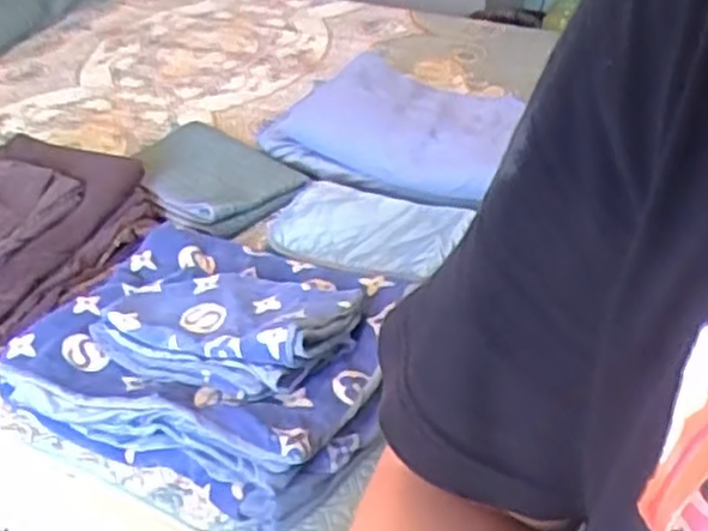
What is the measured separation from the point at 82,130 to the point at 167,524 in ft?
3.38

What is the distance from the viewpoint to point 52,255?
1.35 meters

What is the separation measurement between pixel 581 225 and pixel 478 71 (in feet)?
6.43

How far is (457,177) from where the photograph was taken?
1.55 m

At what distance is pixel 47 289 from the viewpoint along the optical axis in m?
1.30

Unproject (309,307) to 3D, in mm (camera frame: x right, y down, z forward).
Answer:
(-62, 59, 1157)

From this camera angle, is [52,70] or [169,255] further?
[52,70]

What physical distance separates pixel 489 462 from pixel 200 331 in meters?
0.91

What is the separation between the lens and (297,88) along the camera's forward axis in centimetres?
218.1

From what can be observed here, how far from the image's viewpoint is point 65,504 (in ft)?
3.66

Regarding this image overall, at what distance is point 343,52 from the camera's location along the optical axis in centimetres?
251.0

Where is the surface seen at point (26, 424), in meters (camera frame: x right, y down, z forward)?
(-0.453, 0.221, 1.141)

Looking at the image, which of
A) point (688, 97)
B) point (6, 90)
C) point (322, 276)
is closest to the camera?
point (688, 97)

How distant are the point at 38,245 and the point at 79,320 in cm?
22.1

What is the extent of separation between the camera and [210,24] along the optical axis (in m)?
2.11

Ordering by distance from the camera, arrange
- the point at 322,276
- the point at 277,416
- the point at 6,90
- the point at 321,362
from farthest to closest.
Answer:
the point at 6,90 > the point at 322,276 > the point at 321,362 > the point at 277,416

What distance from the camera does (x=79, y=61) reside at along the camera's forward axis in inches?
73.90

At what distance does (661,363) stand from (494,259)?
0.07m

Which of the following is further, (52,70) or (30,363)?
(52,70)

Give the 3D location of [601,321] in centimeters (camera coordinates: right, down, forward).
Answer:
(7.1, 1.6, 23.7)

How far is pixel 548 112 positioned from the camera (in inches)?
10.36

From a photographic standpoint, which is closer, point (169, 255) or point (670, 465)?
point (670, 465)

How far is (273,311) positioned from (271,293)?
57mm
